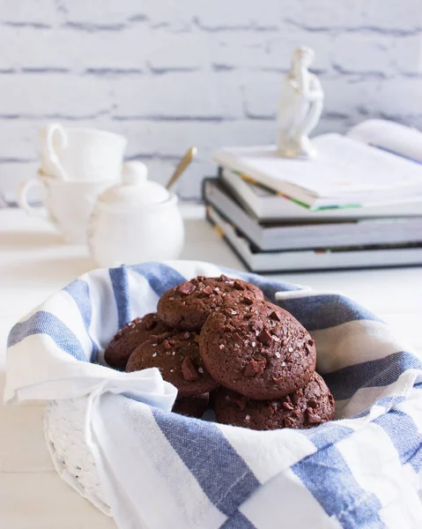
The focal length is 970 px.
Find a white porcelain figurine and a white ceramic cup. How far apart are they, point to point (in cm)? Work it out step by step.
White porcelain figurine: at (299, 107), depth ≈ 107.1 cm
White ceramic cup: at (65, 204), depth ≈ 103.0 cm
Gap in the image plane ≈ 27.5 cm
Depth gap = 107.1 - 103.0 = 4.1 cm
Total distance = √(gap in the image plane² + depth gap²) = √(27.5² + 4.1²) = 27.8 cm
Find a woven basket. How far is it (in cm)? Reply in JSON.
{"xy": [73, 449], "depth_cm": 68.2}
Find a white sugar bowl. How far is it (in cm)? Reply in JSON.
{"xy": [136, 221], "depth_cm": 94.7}
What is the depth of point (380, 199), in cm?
97.2
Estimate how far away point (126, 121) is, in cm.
118.1
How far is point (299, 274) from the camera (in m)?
0.994
